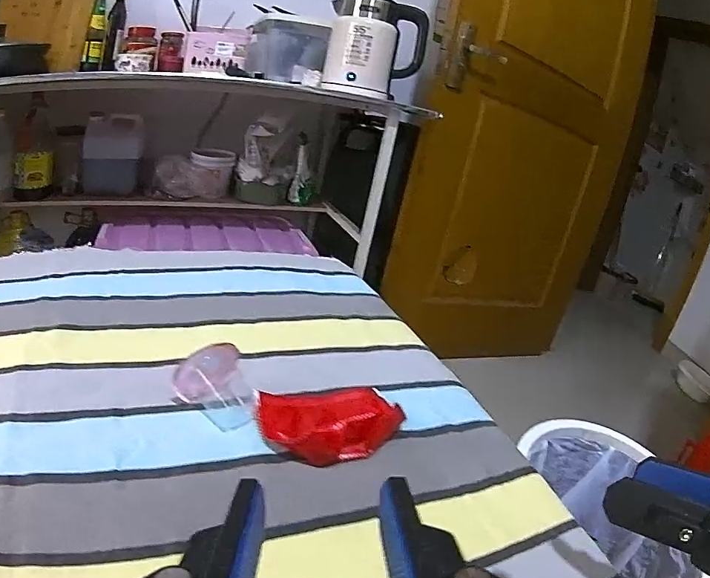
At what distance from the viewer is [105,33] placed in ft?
3.10

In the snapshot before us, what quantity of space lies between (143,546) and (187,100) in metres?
1.26

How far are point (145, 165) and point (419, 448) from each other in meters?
1.12

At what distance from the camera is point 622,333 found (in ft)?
7.42

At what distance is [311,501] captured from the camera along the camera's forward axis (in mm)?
225

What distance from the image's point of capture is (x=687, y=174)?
281.3 cm

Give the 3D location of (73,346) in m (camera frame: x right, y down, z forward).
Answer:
(-0.209, 0.035, 0.292)

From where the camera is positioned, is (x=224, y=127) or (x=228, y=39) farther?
(x=224, y=127)

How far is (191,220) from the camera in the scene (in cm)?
117.9

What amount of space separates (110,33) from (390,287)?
1.05 m

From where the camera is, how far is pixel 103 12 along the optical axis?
3.019ft

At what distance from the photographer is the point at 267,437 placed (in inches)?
10.26

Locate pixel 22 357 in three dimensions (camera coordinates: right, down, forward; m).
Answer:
(-0.240, 0.039, 0.265)

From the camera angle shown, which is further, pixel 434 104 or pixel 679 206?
pixel 679 206

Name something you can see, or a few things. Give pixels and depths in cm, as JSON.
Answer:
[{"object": "striped tablecloth", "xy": [30, 458], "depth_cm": 19.3}]

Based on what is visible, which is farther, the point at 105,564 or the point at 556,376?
the point at 556,376

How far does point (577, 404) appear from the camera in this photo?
1.41m

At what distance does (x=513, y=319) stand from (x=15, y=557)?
153.5cm
